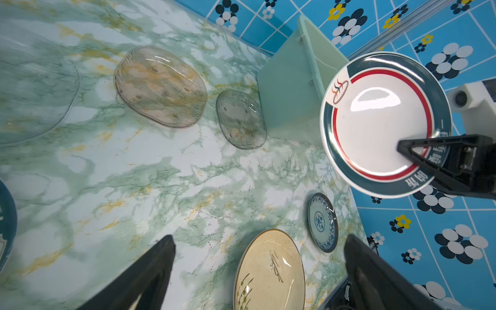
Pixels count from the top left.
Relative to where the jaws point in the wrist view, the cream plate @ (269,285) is 12 inches down.
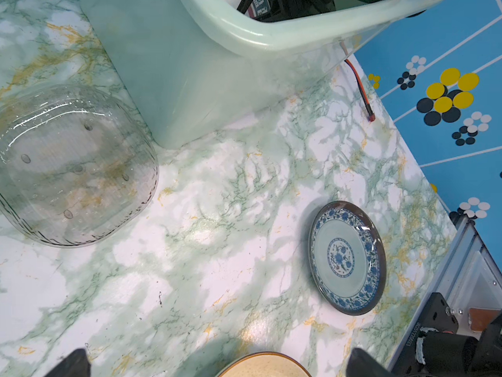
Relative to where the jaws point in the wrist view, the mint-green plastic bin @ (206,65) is 4 inches up.
